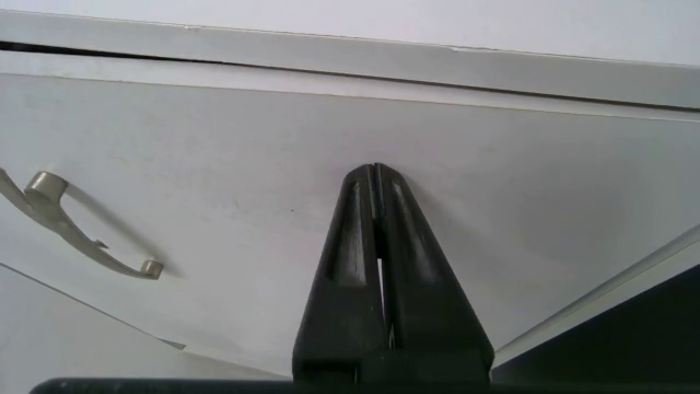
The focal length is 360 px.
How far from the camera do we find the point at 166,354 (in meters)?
0.860

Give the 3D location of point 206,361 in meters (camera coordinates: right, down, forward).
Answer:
(-0.347, 0.416, 0.879)

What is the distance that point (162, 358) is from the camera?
2.809ft

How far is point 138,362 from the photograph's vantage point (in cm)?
85.6

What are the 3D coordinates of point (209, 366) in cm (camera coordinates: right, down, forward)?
(-33.7, 42.5, 87.5)

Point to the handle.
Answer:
(69, 228)

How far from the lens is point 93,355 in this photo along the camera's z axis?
2.824ft

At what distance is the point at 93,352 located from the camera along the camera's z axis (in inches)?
34.00

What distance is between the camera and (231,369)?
859mm

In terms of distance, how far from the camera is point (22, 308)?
938mm

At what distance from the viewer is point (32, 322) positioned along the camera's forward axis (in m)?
0.918
